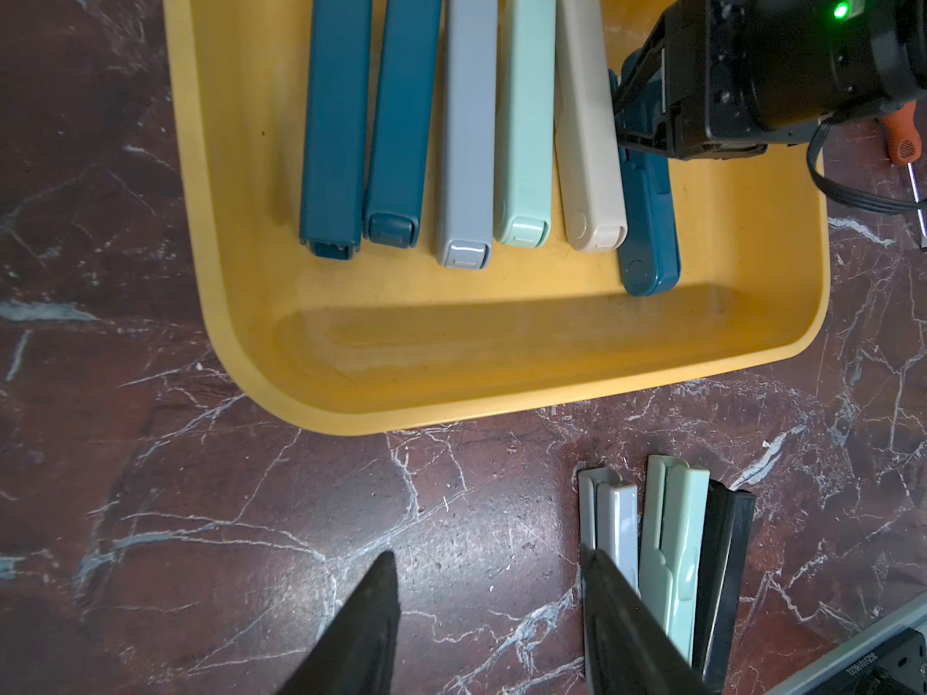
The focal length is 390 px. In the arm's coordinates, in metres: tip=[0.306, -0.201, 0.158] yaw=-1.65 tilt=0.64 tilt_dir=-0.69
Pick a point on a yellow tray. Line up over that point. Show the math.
Yellow tray: pixel (373, 343)
Spot straight below the gripper: (393, 450)
Error right in the image ≈ -0.012 m
Error up in the image ≈ 0.057 m
Image right, in the arm's axes = (cos(yaw), sin(yaw)) = (cos(-1.65), sin(-1.65)) = (-0.079, -0.997)
Image up, in the arm's axes = (-sin(yaw), cos(yaw)) = (0.997, -0.079)
Move = error right × image right + error up × image up = -0.012 × (-0.079, -0.997) + 0.057 × (0.997, -0.079) = (0.058, 0.007) m
Target = tip + move = (0.306, -0.201) + (0.058, 0.007) = (0.364, -0.194) m
Distance to move = √(0.058² + 0.007²) = 0.058 m
Lined up before the move (within 0.02 m)? 0.058 ≥ 0.02, so no
